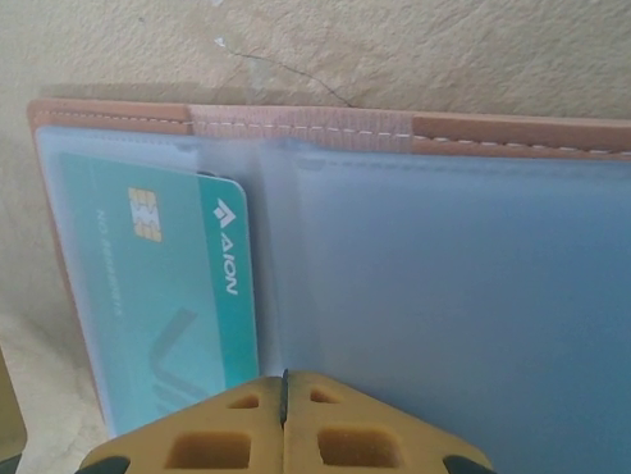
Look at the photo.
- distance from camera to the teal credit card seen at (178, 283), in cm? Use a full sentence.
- In camera coordinates, the teal credit card seen at (178, 283) has a depth of 10.8 centimetres.
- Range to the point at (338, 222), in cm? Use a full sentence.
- In camera coordinates, the point at (338, 222) has a depth of 8.5 centimetres.
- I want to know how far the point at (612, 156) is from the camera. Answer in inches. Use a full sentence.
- Measured from the camera, the point at (612, 156) is 2.4 inches away.
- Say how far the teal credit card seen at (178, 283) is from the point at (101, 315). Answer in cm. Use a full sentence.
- Measured point to point, the teal credit card seen at (178, 283) and the point at (101, 315) are 3.5 centimetres apart.
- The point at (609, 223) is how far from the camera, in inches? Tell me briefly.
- The point at (609, 223) is at a depth of 2.5 inches.
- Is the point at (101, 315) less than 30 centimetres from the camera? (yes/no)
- Yes
